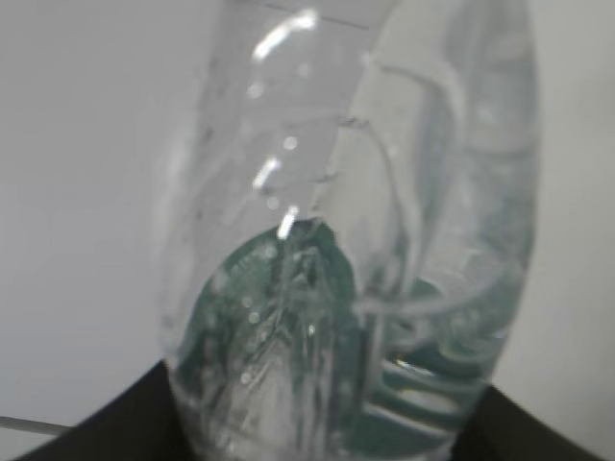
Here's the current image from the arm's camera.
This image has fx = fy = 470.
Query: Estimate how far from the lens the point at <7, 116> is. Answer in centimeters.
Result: 33.3cm
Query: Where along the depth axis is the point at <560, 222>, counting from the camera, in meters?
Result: 0.309m
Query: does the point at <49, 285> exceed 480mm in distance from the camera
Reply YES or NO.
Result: NO
